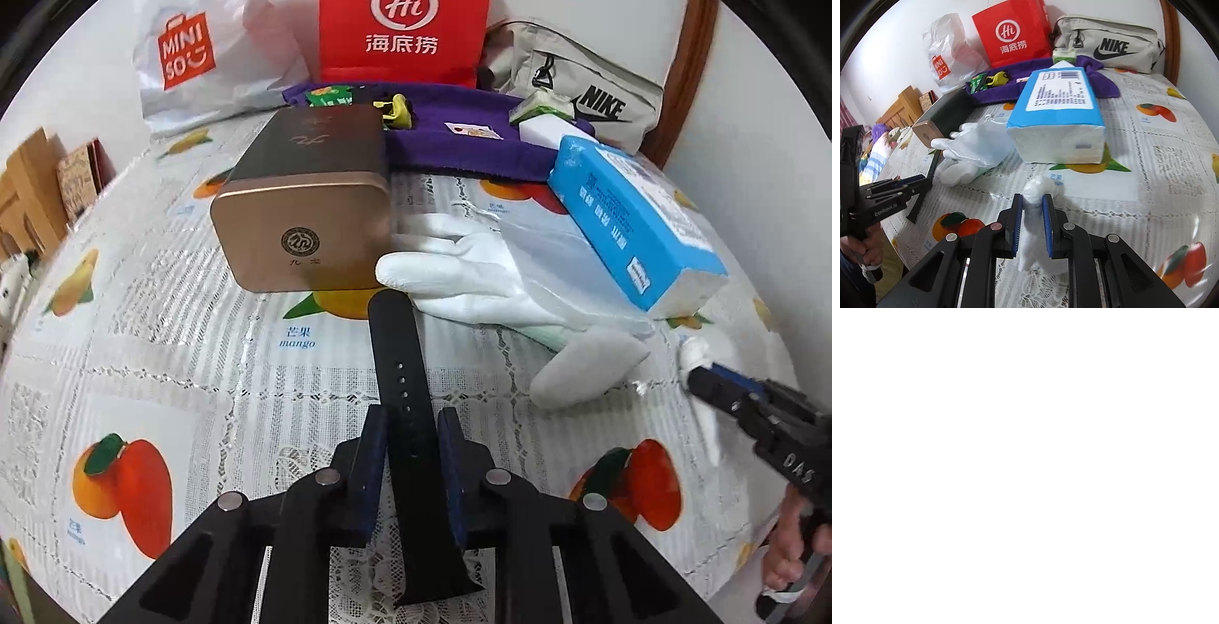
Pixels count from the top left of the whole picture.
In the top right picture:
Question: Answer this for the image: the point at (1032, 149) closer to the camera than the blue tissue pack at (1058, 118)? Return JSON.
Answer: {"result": false}

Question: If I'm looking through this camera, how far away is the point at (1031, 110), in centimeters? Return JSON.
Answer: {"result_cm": 13.3}

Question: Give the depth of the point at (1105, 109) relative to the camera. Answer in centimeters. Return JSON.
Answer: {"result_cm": 20.3}

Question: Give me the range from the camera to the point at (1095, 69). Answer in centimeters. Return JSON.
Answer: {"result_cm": 31.8}

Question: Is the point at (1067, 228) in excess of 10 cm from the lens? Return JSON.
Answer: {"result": false}

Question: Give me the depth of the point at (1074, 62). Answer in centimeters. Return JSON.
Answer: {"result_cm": 26.8}

